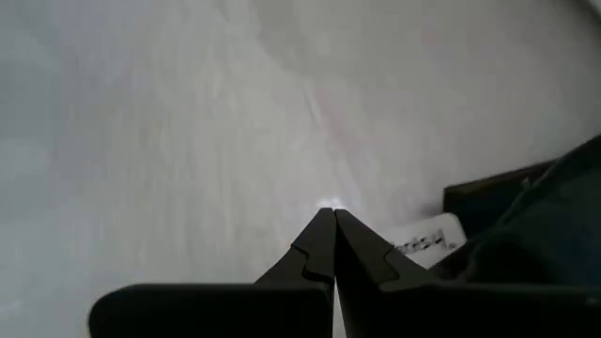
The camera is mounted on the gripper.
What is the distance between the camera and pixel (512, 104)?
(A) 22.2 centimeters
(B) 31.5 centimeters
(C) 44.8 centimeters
A

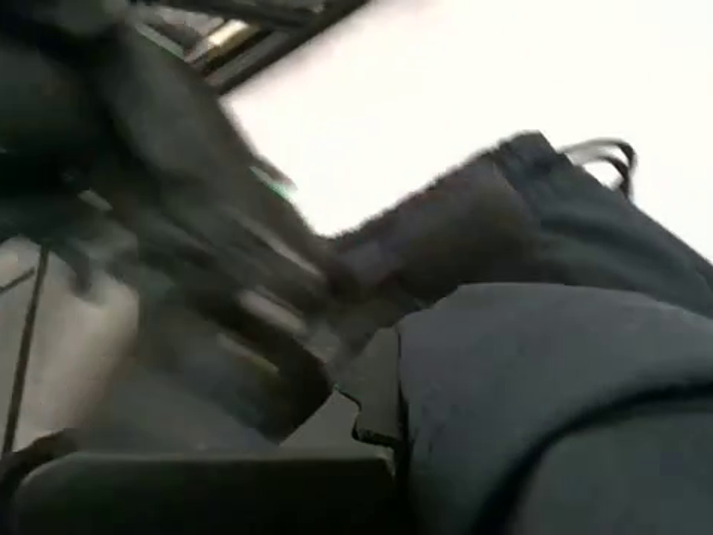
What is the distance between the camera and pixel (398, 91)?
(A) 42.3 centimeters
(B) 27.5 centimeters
A

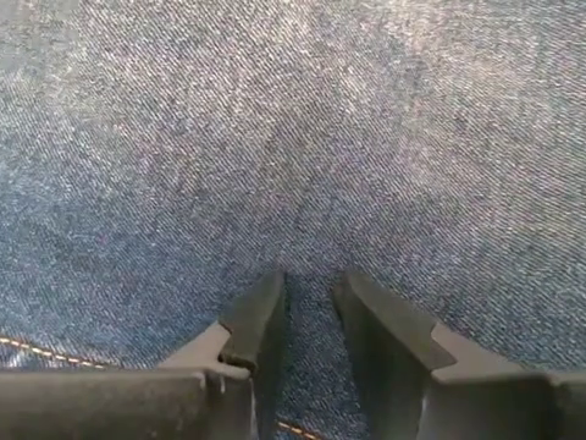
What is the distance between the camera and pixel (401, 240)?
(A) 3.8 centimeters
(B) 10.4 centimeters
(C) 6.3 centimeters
B

